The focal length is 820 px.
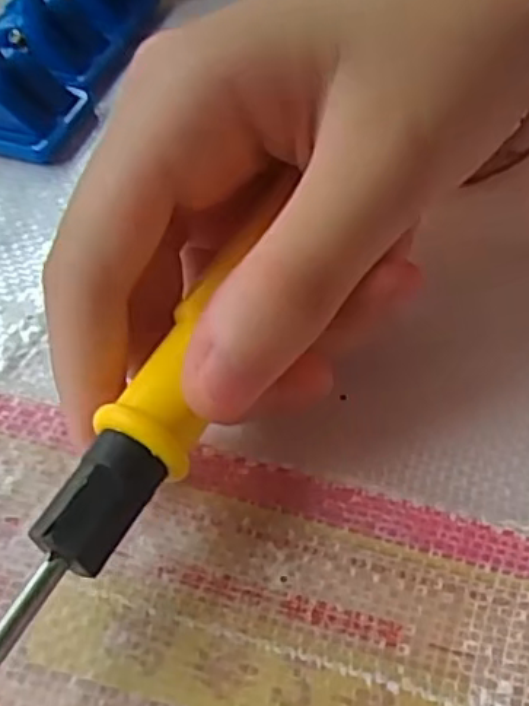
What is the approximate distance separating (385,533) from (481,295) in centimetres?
7.1

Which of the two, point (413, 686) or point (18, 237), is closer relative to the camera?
point (413, 686)

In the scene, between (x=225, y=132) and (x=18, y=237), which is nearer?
(x=225, y=132)

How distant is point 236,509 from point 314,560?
1.8cm

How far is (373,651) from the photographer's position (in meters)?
0.138

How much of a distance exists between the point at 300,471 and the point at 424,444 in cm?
2.8

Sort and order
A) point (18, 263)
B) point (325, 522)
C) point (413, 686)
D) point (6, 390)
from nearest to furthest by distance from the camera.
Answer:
point (413, 686), point (325, 522), point (6, 390), point (18, 263)

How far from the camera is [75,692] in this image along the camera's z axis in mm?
132

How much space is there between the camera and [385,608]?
5.69 inches

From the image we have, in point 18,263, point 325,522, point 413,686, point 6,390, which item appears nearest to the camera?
point 413,686

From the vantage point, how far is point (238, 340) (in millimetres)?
134

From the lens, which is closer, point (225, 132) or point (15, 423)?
point (225, 132)

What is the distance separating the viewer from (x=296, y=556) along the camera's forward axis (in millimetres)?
152

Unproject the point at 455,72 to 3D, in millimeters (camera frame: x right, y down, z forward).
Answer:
(33, -48, 145)

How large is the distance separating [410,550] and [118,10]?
21.6cm

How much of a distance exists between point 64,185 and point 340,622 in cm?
14.3

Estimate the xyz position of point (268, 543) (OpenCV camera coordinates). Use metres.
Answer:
(0.001, 0.036, 0.153)

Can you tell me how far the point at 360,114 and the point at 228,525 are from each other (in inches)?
3.06

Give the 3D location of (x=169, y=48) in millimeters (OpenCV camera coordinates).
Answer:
(-15, -49, 137)

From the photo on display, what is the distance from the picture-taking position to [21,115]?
0.781 feet

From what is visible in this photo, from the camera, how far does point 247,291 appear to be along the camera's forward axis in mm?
134

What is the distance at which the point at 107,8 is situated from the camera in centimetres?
28.3

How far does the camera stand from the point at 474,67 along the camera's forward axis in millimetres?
146
